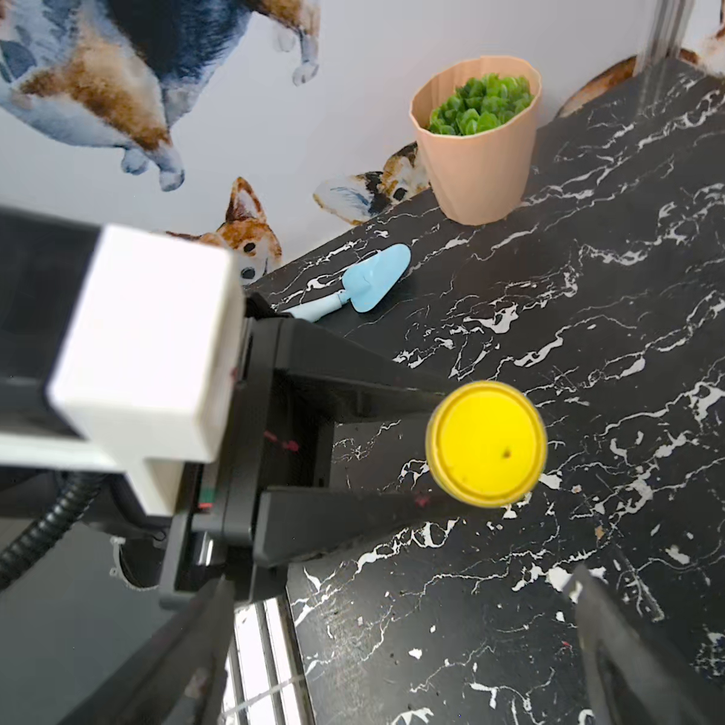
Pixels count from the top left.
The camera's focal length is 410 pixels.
Query: Compute the distance from the fingertips to the lid. (Unit: m) A rough figure will do.
Result: Distance is 0.04 m.
